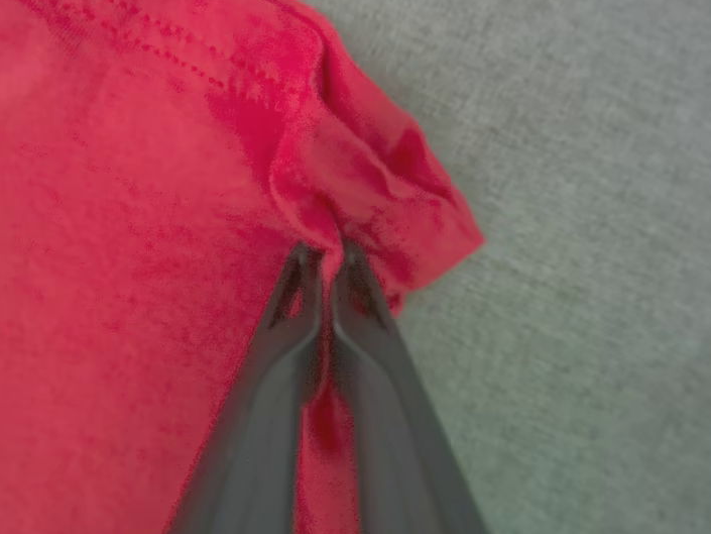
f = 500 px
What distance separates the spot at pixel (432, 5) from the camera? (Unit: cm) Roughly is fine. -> around 9 cm
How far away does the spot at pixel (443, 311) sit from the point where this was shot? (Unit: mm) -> around 99 mm
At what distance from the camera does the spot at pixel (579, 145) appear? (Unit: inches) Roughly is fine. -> around 4 in
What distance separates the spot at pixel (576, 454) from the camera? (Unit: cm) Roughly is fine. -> around 11 cm
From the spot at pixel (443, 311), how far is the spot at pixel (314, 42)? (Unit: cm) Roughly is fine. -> around 6 cm
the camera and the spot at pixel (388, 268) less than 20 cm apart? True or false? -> true
